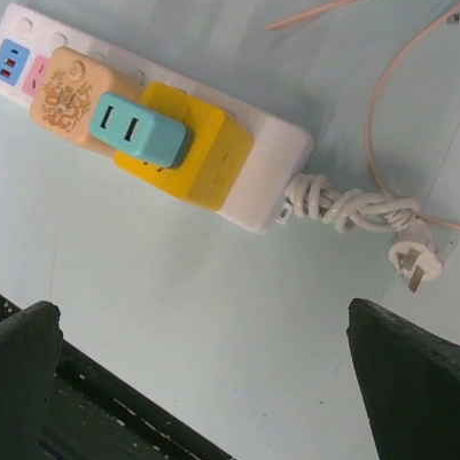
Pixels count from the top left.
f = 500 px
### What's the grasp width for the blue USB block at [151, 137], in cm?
About 2.6 cm.

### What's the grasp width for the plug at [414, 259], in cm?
About 2.8 cm.

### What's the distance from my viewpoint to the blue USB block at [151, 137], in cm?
About 25.7 cm.

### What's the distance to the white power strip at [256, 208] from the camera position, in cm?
About 34.1 cm.

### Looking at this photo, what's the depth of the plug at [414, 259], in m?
About 0.307 m.

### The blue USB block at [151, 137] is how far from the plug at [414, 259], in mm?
About 178 mm.

